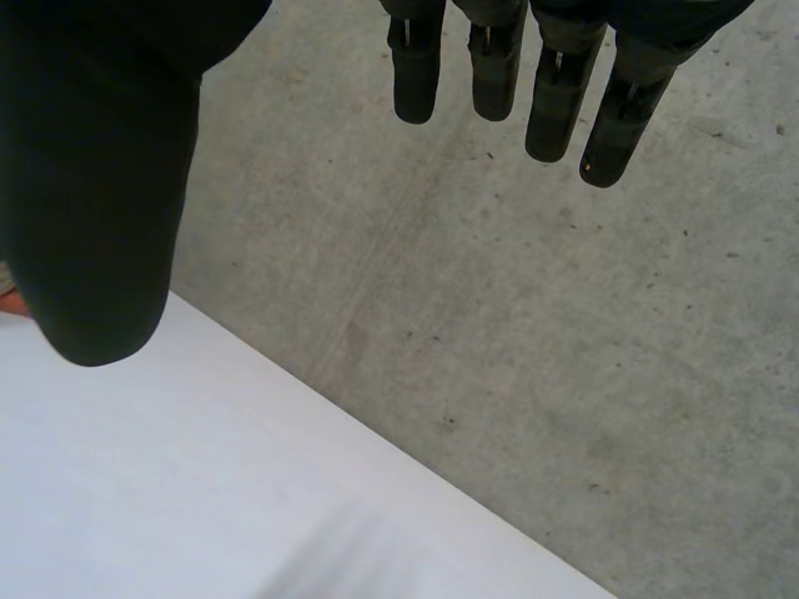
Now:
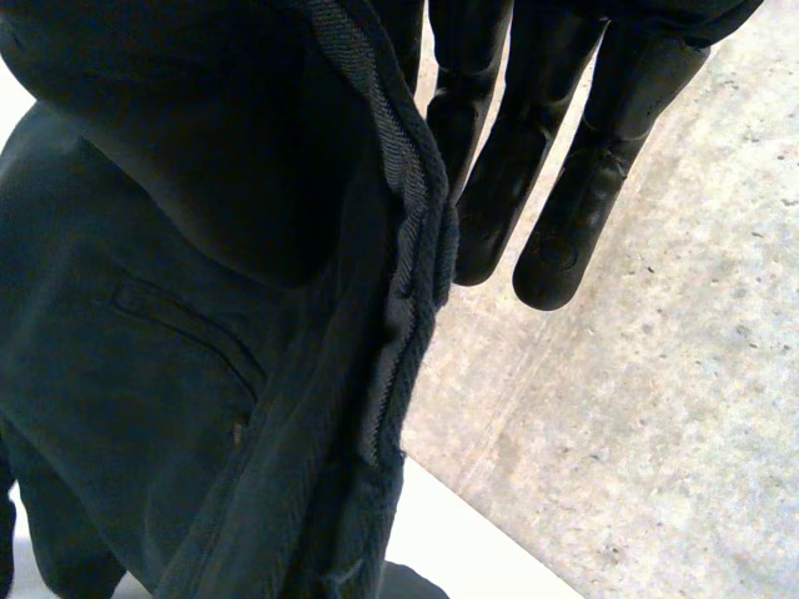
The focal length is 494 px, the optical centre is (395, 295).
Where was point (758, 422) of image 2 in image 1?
[573, 295]
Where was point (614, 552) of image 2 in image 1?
[451, 422]
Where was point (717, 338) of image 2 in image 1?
[544, 220]
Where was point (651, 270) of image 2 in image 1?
[490, 155]
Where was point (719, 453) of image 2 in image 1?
[541, 326]
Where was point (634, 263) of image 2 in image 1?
[476, 149]
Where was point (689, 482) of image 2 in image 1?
[515, 353]
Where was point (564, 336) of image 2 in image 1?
[410, 223]
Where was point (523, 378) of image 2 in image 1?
[371, 267]
